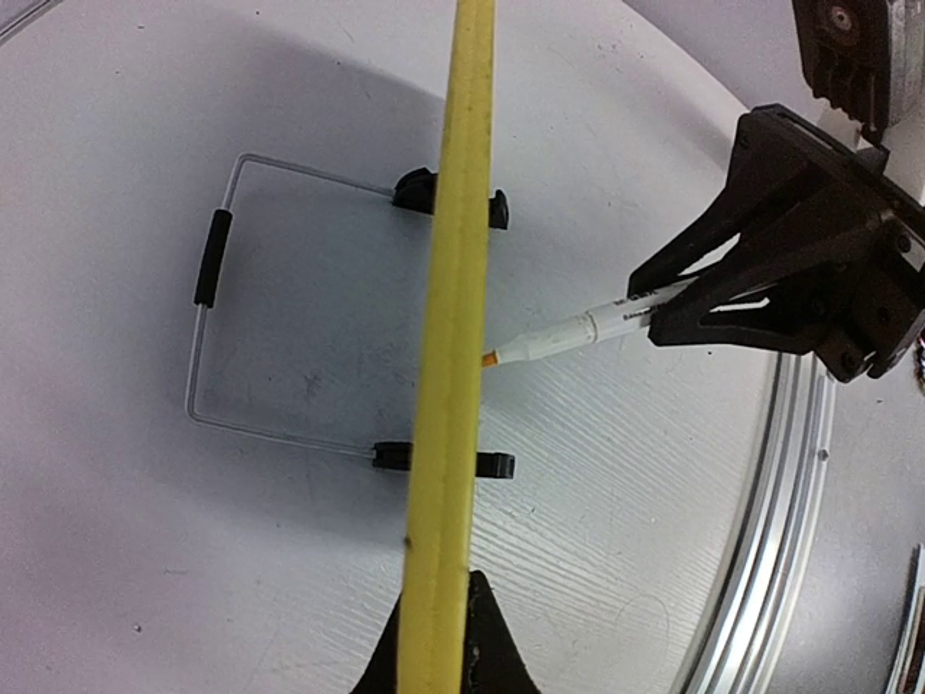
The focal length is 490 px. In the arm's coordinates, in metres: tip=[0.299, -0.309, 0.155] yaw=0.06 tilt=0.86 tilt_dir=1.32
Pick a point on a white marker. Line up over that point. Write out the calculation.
White marker: pixel (622, 317)
Where the gripper would land: (349, 542)
Offset right in the picture ≈ 0.052 m
Offset up in the picture ≈ 0.068 m
Picture right, in the arm's axes = (cos(yaw), sin(yaw)) = (cos(0.06), sin(0.06)) = (0.998, 0.060)
Picture up, in the arm's axes = (-sin(yaw), cos(yaw)) = (-0.060, 0.998)
Move = offset right * picture right + offset up * picture up = 0.052 * (0.998, 0.060) + 0.068 * (-0.060, 0.998) = (0.048, 0.071) m
Goal = tip + move = (0.299, -0.309) + (0.048, 0.071) = (0.347, -0.238) m
Length of the move = sqrt(0.048^2 + 0.071^2) = 0.086 m
Already lined up (within 0.02 m)? 0.086 >= 0.02, so no
